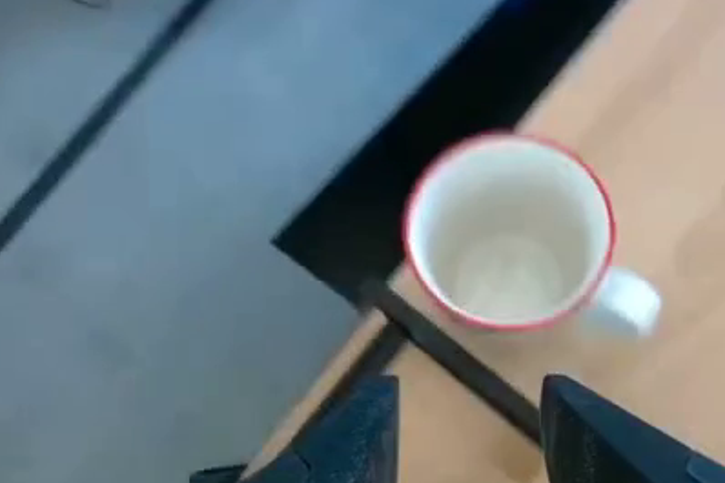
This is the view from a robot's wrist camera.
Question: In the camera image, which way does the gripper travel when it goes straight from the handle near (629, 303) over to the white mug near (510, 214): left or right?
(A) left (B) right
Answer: (A) left

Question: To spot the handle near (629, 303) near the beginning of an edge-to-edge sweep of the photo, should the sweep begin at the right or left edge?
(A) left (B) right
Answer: (B) right

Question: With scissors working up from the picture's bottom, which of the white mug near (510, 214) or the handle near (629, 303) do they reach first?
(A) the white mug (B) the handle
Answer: (B) the handle

